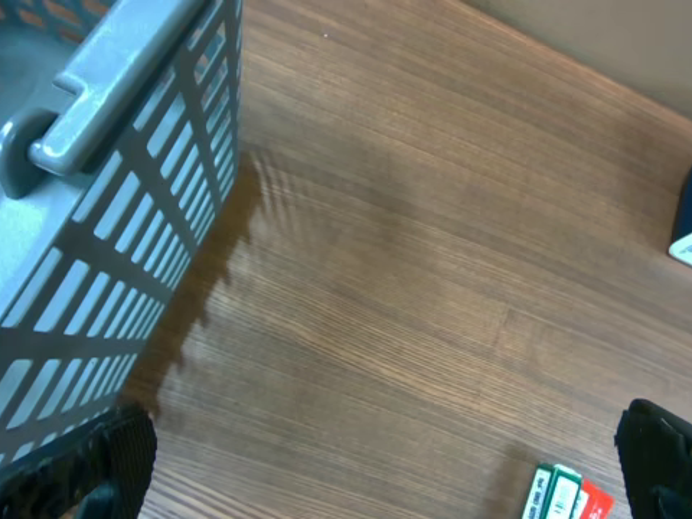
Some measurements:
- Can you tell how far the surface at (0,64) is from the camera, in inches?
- It's about 15.4 in away.
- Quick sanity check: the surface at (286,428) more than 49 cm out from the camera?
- no
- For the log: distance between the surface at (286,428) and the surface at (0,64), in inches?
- Around 14.3 in.
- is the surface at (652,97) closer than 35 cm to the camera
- no
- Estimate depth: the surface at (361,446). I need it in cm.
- Somewhere near 36.9 cm.
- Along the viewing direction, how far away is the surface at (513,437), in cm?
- It's roughly 37.9 cm from the lens.
